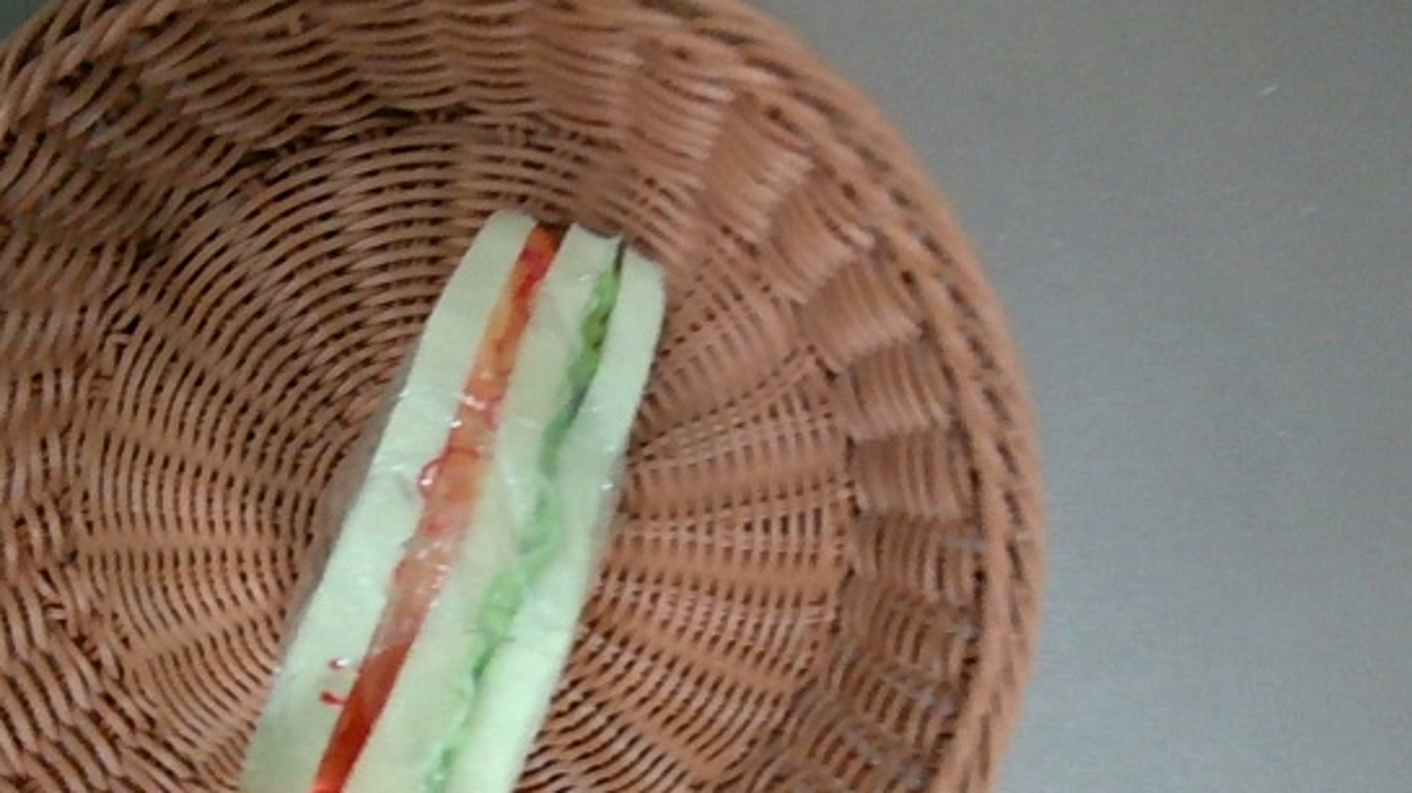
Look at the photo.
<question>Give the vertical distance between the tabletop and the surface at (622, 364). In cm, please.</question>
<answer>4.1 cm</answer>
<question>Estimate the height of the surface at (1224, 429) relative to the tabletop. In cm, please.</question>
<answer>0.0 cm</answer>
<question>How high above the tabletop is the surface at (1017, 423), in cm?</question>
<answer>5.3 cm</answer>
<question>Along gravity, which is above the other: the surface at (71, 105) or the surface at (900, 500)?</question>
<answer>The surface at (71, 105)</answer>
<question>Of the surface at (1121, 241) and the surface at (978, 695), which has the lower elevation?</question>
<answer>The surface at (1121, 241)</answer>
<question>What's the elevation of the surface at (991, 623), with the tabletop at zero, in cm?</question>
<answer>5.5 cm</answer>
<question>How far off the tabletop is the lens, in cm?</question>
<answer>27.7 cm</answer>
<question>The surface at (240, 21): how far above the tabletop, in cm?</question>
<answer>4.7 cm</answer>
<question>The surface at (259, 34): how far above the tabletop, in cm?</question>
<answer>4.2 cm</answer>
